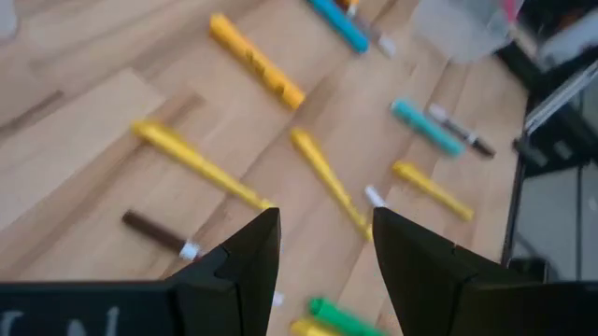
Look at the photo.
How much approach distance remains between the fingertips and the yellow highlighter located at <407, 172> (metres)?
Approximately 0.240 metres.

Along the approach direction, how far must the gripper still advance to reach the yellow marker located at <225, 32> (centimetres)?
Something like 22.8 centimetres.

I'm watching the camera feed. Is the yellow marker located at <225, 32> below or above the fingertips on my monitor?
In the photo, the yellow marker located at <225, 32> is above the fingertips.

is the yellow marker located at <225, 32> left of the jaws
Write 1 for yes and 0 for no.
1

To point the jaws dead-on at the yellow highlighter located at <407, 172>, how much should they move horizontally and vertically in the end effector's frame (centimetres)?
It's 11.5 centimetres right and 6.9 centimetres down in the gripper's frame.

